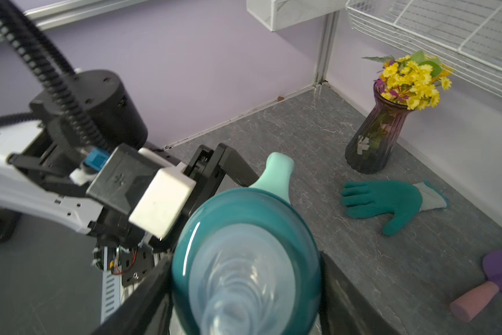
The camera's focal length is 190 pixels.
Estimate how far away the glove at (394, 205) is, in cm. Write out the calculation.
Real span ≈ 12.5 cm
Edges: (394, 180), (394, 234)
Span in pixels = 234 - 180 = 54 px
Depth = focal length * real span / span in pixels = 190 * 12.5 / 54 = 44.0 cm
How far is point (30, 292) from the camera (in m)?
0.45
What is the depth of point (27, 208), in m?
0.32
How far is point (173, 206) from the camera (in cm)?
10.5
